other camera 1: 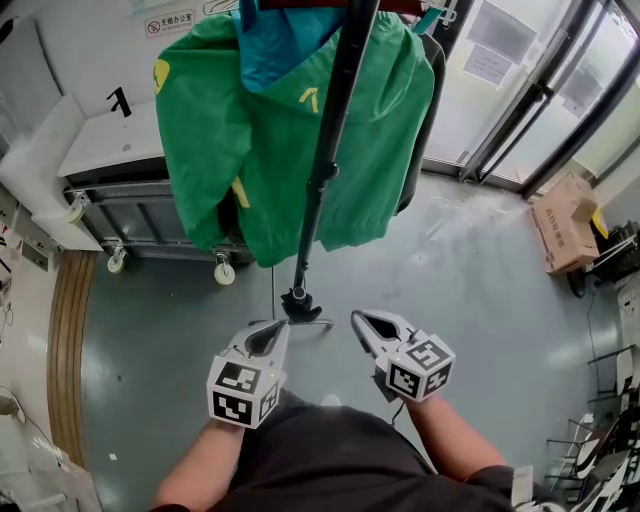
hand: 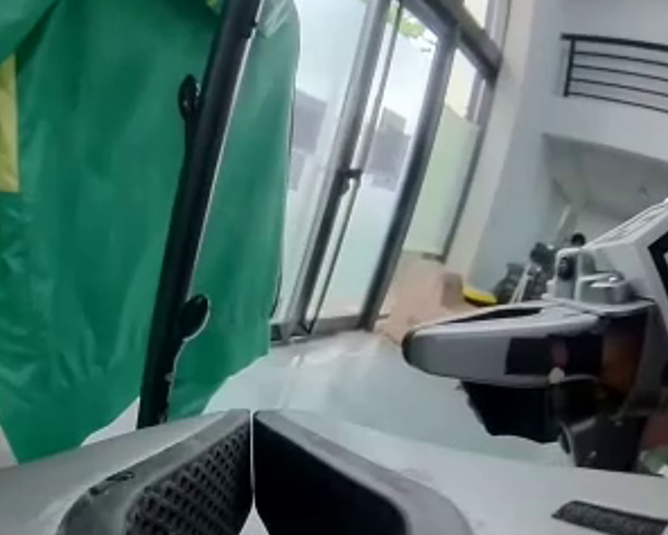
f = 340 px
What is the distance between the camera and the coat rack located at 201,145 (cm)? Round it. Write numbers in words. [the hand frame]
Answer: twenty-one centimetres
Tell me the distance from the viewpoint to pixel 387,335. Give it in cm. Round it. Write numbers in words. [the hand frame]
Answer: two hundred ninety centimetres
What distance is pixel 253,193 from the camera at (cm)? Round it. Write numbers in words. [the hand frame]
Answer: forty-three centimetres
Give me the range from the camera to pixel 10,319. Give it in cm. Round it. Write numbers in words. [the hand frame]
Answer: nineteen centimetres
